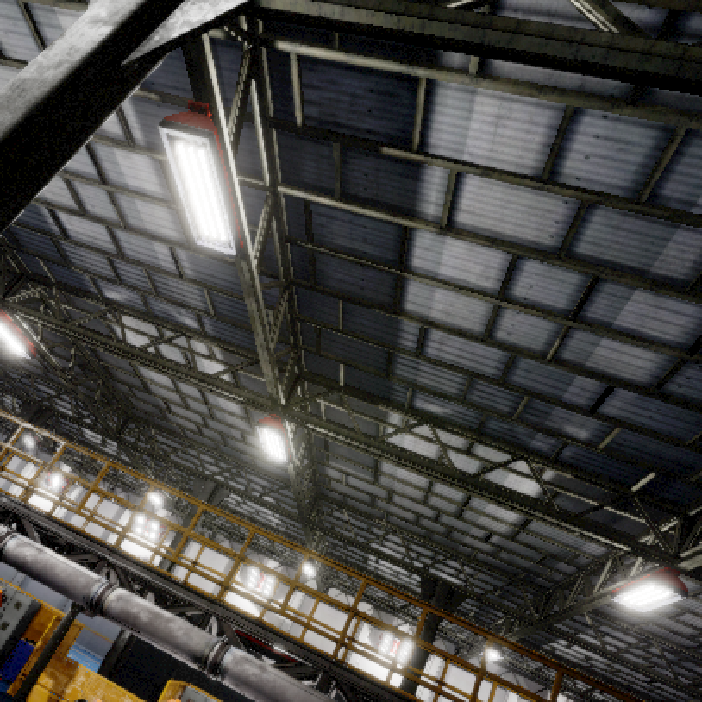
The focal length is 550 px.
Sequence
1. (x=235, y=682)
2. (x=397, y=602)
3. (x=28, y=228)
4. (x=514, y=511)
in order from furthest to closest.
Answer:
(x=397, y=602), (x=514, y=511), (x=28, y=228), (x=235, y=682)

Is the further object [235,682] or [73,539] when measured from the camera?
[73,539]

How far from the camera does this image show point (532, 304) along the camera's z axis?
7.83 m

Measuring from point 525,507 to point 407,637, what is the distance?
342 centimetres

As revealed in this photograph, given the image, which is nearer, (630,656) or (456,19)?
(456,19)

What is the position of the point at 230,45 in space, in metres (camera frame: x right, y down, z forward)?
(-1.39, -3.37, 6.55)

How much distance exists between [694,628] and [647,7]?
14811mm

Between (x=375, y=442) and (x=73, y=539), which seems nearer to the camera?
(x=73, y=539)

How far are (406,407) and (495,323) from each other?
3.33m

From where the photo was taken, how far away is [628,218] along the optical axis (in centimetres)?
637

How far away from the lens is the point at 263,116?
6.90 meters

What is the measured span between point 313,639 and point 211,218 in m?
28.2

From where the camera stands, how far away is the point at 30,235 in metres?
11.9

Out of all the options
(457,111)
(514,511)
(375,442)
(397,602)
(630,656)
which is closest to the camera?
(457,111)

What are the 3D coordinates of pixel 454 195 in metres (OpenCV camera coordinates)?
(1.18, -1.78, 6.97)

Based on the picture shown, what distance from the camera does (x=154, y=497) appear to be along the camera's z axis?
2325 cm

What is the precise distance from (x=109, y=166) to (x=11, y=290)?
6.09 m

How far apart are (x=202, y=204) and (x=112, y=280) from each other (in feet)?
21.4

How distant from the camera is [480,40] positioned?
438 centimetres

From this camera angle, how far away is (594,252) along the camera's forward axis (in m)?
6.85

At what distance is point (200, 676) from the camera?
759 inches

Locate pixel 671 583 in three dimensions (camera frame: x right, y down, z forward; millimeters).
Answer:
(5401, 4005, 9542)

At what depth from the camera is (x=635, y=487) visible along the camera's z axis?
10159 millimetres
